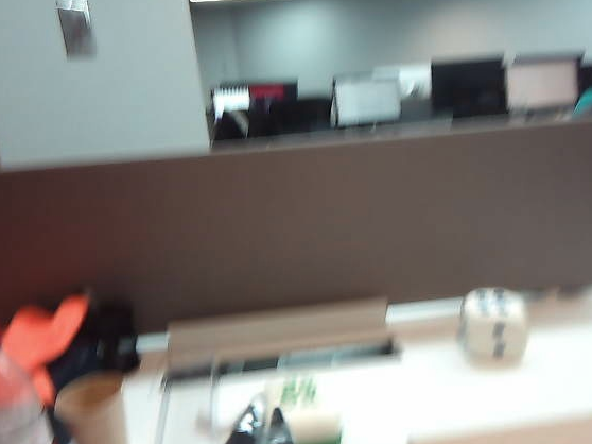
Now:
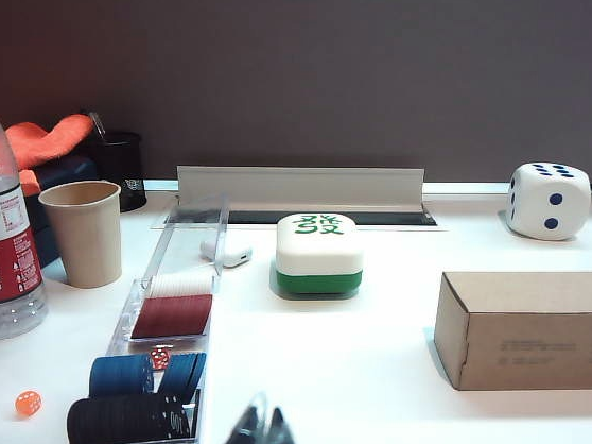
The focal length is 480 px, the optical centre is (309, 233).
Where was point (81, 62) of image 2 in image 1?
[74, 248]
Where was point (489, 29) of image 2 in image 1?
[422, 181]
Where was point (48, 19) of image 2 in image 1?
[42, 218]
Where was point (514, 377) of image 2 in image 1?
out of view
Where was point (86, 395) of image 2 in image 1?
out of view
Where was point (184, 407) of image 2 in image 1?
out of view
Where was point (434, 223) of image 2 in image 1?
[401, 351]
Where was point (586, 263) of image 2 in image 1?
[532, 386]
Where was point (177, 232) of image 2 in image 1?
[174, 397]
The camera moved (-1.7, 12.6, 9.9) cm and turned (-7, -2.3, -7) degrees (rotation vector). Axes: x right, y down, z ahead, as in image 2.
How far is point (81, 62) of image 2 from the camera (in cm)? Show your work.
Same point in image 1: (74, 248)
Lens distortion: small
Corrected for the turn = (74, 248) rotated by (7, 2.3, 7) degrees = (99, 162)
Disparity in y = 162 - 62 = 100 px
Pixels from centre = 162 - 233 = -71 px
Depth = (focal length · move down - pixels from centre · move ahead) / disparity = (480 · 12.6 - (-71) · 9.9) / 100 = (6048 - (-702.9)) / 100 = 6750.9 / 100 = 67.5 cm
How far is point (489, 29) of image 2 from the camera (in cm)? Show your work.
Same point in image 1: (422, 181)
Lens distortion: small
Corrected for the turn = (422, 181) rotated by (7, 2.3, 7) degrees = (454, 136)
Disparity in y = 136 - 29 = 107 px
Pixels from centre = 136 - 233 = -97 px
Depth = (focal length · move down - pixels from centre · move ahead) / disparity = (480 · 12.6 - (-97) · 9.9) / 107 = (6048 - (-960.3)) / 107 = 7008.3 / 107 = 65.5 cm
